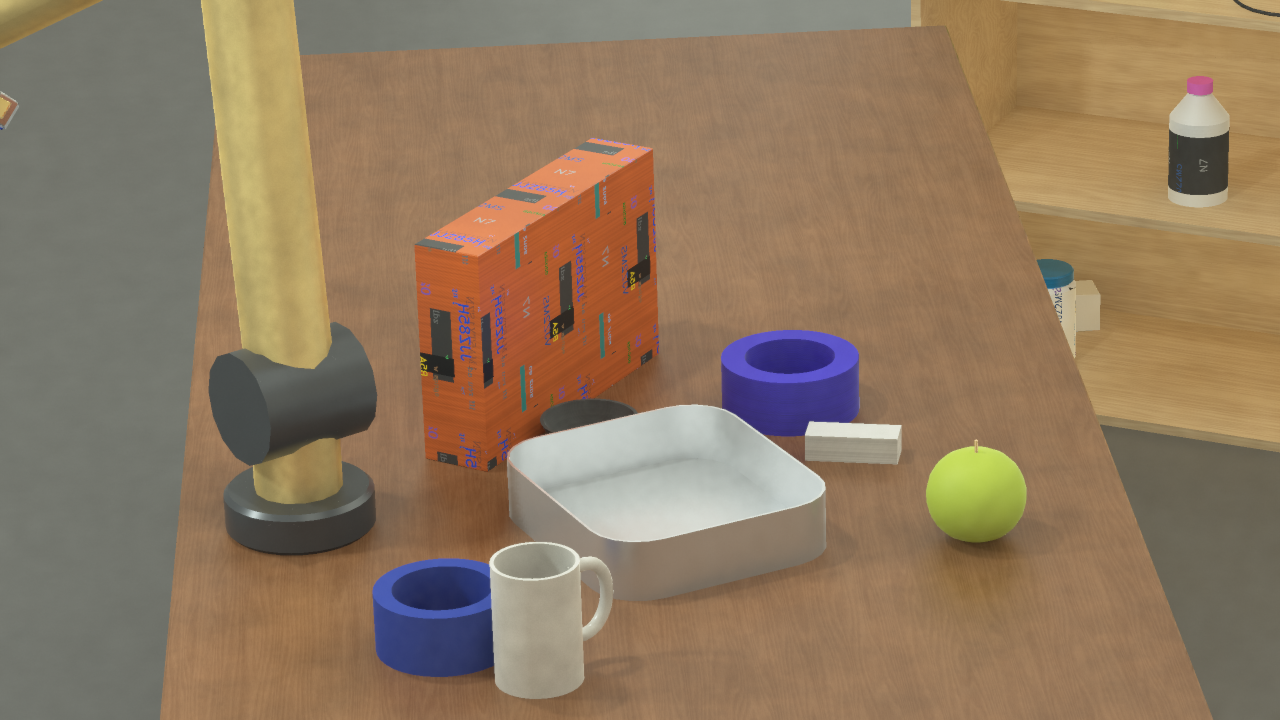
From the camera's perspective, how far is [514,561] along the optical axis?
3271 millimetres

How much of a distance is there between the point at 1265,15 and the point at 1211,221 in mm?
261

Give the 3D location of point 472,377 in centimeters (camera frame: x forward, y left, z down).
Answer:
(360.0, 13.6, 1.4)

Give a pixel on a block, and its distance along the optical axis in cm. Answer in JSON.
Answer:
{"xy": [853, 443], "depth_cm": 361.7}

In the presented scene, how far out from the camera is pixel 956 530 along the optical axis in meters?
3.450

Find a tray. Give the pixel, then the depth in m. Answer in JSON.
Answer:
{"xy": [669, 500], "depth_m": 3.559}

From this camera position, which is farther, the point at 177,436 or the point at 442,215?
the point at 177,436

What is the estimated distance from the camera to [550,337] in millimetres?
3678

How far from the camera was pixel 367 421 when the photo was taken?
137.88 inches

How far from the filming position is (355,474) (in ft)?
11.633

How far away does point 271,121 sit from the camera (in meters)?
3.394

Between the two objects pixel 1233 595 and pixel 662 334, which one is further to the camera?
pixel 1233 595

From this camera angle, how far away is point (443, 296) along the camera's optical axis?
3.586 metres

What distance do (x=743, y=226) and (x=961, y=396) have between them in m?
0.450

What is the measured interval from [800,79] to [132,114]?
2037 millimetres

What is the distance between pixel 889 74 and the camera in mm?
4514

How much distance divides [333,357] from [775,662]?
447 millimetres

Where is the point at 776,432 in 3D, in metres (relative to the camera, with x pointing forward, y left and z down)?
(3.677, -0.113, 0.060)

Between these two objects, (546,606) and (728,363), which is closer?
(546,606)
